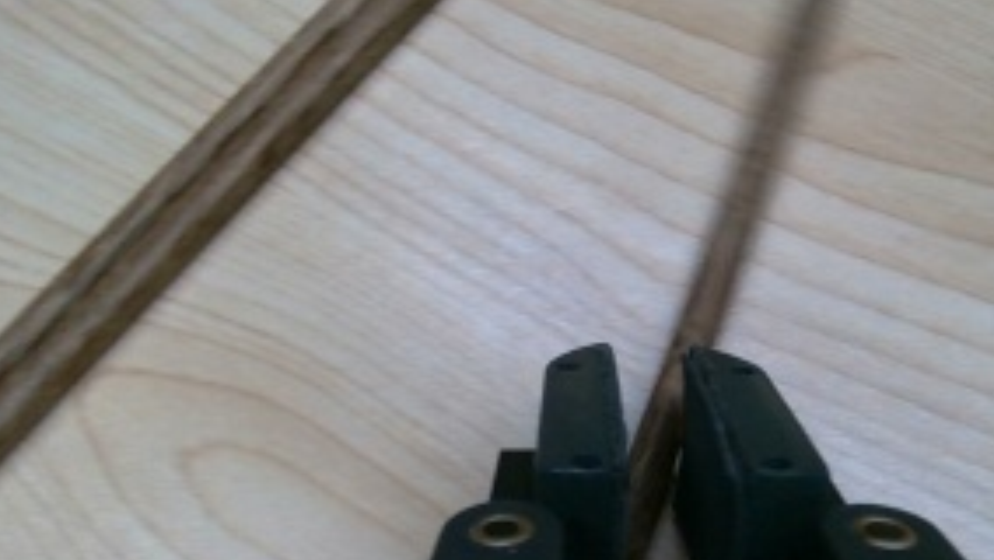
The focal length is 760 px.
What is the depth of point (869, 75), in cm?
14.4
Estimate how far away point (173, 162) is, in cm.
12.9
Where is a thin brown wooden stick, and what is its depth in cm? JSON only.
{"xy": [19, 379], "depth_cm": 11.6}
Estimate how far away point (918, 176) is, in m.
0.135
